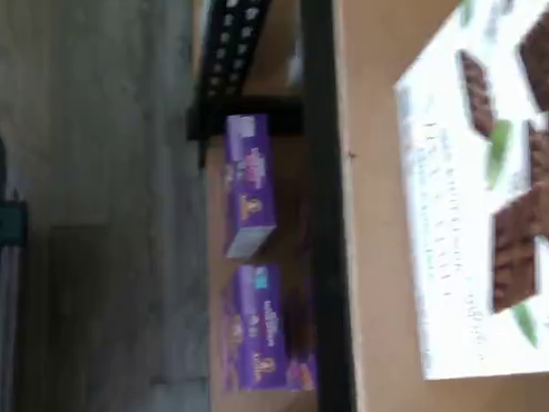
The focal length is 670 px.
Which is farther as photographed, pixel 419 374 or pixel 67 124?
pixel 67 124

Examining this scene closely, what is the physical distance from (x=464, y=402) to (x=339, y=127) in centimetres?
14.3

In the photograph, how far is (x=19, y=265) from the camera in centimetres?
73.7

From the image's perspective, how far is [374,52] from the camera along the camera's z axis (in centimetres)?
34.3

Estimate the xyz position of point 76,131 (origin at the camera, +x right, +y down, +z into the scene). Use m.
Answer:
(-0.314, -0.117, 1.063)

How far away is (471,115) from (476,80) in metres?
0.01

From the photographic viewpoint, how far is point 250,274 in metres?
0.76

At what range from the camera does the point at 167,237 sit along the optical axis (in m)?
1.04

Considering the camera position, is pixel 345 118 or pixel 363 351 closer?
pixel 363 351

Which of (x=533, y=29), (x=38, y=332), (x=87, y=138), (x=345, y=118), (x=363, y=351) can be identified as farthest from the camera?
(x=87, y=138)

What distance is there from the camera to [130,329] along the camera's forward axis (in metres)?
0.99

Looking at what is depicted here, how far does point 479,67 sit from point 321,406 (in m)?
0.19

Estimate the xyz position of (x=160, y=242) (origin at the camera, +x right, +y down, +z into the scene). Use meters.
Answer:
(-0.177, 0.056, 1.036)

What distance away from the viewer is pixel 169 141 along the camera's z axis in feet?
3.56

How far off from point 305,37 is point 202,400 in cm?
71.2

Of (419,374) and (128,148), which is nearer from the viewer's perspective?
(419,374)

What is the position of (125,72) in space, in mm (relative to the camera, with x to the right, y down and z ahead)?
(-245, -218, 1105)

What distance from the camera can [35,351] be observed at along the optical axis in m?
0.96

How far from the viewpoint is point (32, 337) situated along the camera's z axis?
962 mm

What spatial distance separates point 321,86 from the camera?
36.8 centimetres

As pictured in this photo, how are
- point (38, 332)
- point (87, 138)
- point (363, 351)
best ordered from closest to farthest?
point (363, 351) < point (38, 332) < point (87, 138)

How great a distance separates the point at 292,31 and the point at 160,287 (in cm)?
44.1

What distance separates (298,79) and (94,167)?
0.35 metres
